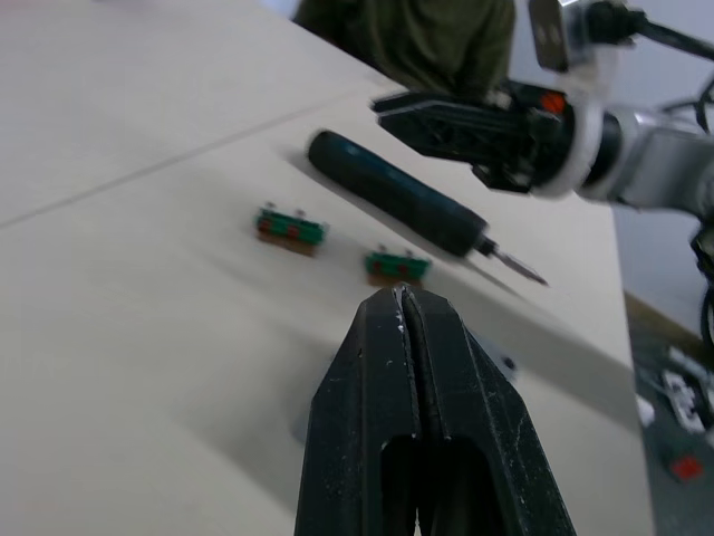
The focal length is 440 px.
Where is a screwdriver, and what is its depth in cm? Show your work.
Position in the image: (404, 211)
Endpoints: (310, 144), (546, 284)
Apparent span = √((546 − 310)² + (284 − 144)²) = 274 px
Physical span ≈ 23.7 cm
Depth = focal length × physical span / apparent span = 440 × 23.7 / 274 = 38.1 cm
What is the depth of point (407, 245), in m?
0.361
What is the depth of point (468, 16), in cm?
84.5
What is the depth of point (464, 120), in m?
0.238
